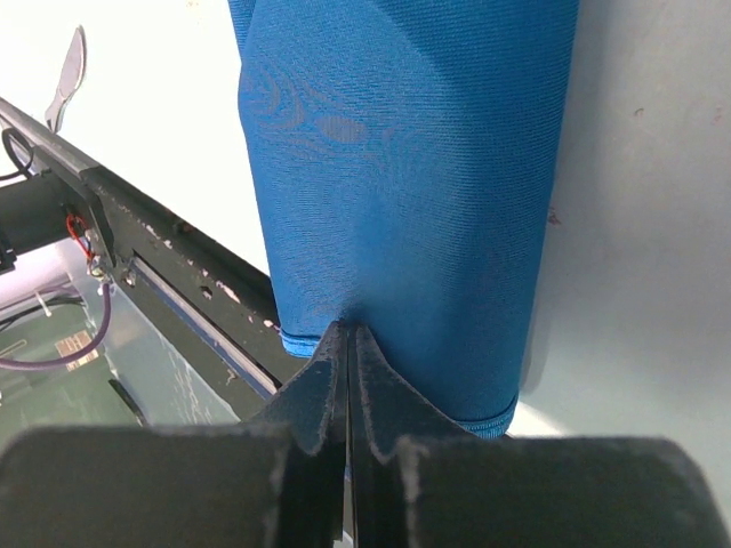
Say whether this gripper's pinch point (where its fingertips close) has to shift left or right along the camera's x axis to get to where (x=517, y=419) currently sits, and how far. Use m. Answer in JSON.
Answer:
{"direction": "right", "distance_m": 0.047}

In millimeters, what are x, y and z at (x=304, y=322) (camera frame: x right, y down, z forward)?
(-20, 16, 163)

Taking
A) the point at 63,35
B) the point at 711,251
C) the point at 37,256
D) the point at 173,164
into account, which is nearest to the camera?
the point at 711,251

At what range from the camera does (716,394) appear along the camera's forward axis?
9.3 centimetres

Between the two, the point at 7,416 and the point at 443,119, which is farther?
the point at 7,416

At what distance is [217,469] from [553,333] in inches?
3.94

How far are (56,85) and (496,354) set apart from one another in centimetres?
38.7

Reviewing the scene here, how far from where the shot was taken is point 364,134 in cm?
10.4

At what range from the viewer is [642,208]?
8.9cm

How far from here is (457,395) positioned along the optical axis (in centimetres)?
12.2

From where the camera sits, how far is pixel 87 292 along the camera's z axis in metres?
0.715

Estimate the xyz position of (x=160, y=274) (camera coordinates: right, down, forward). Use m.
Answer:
(-0.153, 0.001, 0.362)

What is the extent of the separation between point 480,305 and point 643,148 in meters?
0.043

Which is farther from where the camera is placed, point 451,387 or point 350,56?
point 451,387

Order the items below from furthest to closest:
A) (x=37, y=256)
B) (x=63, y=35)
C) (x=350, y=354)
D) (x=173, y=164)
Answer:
(x=37, y=256) → (x=63, y=35) → (x=173, y=164) → (x=350, y=354)

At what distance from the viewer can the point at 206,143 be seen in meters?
0.211

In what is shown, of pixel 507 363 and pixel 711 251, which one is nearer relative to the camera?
pixel 711 251

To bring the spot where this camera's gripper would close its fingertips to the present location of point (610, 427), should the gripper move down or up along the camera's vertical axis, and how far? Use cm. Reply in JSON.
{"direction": "down", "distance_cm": 1.9}

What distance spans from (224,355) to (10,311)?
0.638 m

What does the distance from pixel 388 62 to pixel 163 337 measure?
386mm

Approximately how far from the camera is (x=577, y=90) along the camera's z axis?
0.089 metres

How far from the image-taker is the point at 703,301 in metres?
0.088

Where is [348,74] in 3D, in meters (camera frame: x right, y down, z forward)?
(-0.003, -0.040, 0.099)

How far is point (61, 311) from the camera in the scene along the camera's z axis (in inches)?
31.39

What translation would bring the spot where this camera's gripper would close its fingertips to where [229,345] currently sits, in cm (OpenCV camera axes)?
(-7.9, 2.7, 15.1)

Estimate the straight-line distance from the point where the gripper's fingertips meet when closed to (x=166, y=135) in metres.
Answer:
0.156

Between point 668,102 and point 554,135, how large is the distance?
0.061ft
